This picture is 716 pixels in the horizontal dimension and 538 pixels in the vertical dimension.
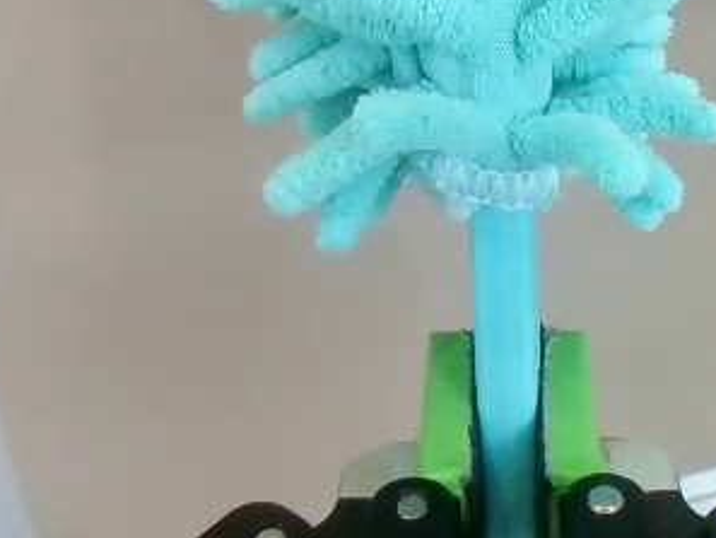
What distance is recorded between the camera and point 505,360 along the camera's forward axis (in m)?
0.138

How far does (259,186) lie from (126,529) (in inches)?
10.26

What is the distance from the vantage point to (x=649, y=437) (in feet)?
1.993

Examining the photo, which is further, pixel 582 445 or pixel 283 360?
pixel 283 360

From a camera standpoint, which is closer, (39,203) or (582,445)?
(582,445)

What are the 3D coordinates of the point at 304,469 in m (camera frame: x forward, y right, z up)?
(0.594, -0.039, -0.138)

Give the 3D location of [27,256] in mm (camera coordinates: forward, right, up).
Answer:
(550, -218, 4)

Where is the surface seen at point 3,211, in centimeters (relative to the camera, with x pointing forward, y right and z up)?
(54.1, -23.3, 3.3)

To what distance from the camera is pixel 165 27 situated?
527mm

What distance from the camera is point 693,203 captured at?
576 millimetres

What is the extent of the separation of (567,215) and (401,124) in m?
0.467

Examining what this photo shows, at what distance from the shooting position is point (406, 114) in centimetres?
12.3

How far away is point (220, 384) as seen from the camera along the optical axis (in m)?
0.576

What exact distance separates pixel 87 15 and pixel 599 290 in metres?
0.383

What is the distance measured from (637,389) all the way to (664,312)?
0.059m

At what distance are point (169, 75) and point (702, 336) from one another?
409mm

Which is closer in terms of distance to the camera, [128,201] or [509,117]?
[509,117]

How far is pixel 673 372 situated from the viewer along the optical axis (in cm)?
60.0

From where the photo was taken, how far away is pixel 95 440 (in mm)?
579

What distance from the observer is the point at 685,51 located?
0.555 metres

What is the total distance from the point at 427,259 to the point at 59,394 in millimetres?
265
